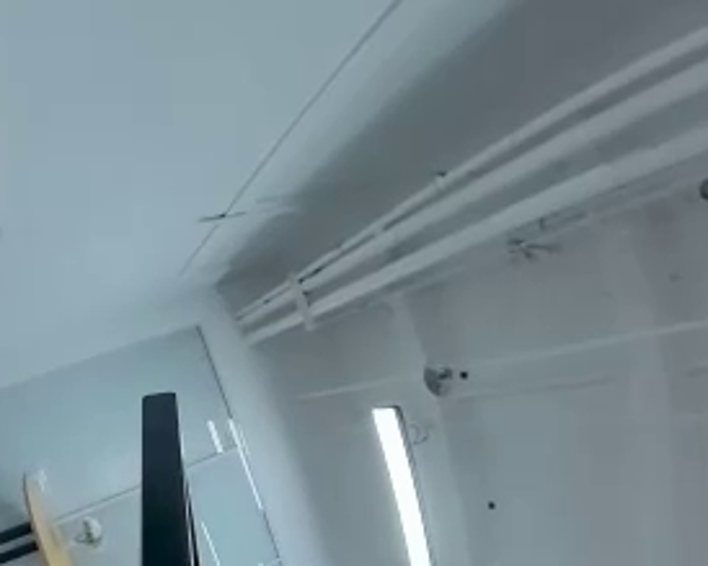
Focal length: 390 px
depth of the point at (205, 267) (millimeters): 2740
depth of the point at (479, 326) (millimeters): 3021
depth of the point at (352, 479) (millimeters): 3421
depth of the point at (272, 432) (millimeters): 3211
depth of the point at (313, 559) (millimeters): 3064
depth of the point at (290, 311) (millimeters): 2984
